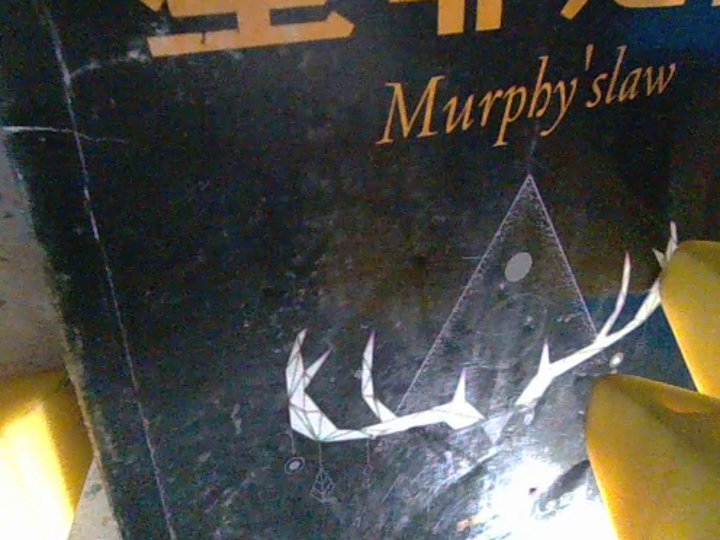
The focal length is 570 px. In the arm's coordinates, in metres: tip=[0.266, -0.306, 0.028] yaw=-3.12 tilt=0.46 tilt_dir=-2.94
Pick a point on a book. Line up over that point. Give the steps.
Book: at (372, 127)
Going straight down, the gripper lands at: (337, 399)
Gap right in the picture ≈ 0.005 m
Gap up in the picture ≈ 0.047 m
Picture right, in the arm's axes = (cos(yaw), sin(yaw)) = (cos(-3.12), sin(-3.12)) = (-1.000, -0.022)
Picture up, in the arm's axes = (-sin(yaw), cos(yaw)) = (0.022, -1.000)
Move = gap right × picture right + gap up × picture up = 0.005 × (-1.000, -0.022) + 0.047 × (0.022, -1.000) = (-0.004, -0.047) m
Target = tip + move = (0.266, -0.306) + (-0.004, -0.047) = (0.262, -0.353) m
Distance to move = √((-0.004)² + (-0.047)²) = 0.047 m
Lined up already (within 0.02 m)? 0.047 ≥ 0.02, so no
